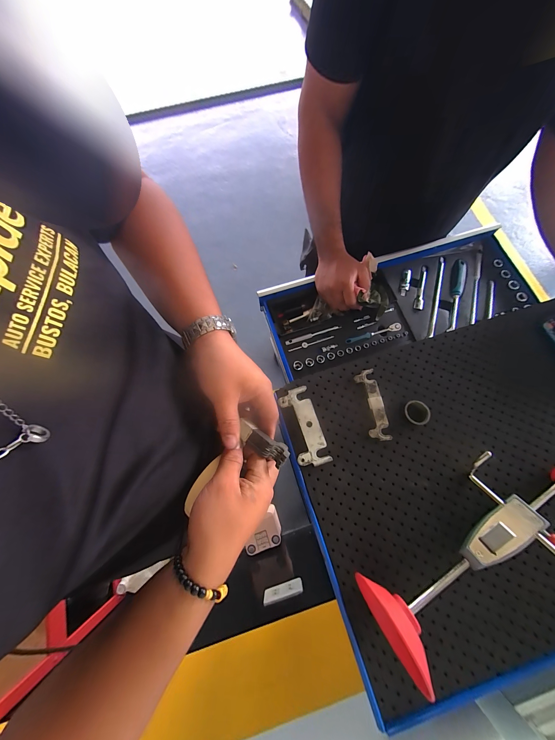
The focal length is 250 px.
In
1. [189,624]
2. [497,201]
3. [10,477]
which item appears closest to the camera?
[10,477]

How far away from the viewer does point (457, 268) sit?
0.583 meters

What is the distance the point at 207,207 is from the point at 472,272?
6.104ft

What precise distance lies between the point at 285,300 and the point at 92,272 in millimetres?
437

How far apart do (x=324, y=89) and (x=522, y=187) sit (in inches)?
85.72

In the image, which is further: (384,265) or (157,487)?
(384,265)

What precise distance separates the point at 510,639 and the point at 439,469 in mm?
222

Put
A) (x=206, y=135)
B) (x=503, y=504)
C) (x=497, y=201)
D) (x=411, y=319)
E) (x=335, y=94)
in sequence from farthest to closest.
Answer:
(x=206, y=135)
(x=497, y=201)
(x=411, y=319)
(x=335, y=94)
(x=503, y=504)

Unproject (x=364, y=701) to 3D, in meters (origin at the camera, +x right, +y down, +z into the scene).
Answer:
(0.137, 0.522, 0.387)

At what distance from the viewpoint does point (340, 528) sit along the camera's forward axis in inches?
14.68

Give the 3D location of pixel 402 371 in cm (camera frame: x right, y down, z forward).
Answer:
(22.3, 0.2, 43.9)

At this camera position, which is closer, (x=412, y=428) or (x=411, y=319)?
(x=412, y=428)

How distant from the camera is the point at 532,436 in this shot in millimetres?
407

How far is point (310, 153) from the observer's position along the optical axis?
469 millimetres

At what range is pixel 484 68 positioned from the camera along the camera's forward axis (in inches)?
14.65

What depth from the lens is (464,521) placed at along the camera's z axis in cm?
37.4

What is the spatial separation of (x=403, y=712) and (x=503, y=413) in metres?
0.433

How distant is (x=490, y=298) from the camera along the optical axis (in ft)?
1.858

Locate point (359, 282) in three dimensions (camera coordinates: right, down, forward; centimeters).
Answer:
(16.7, -18.0, 50.3)

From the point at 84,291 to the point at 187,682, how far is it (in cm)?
79.9

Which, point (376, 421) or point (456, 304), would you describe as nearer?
point (376, 421)

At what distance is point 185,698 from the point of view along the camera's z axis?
0.489 metres

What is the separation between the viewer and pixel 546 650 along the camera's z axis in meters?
0.329
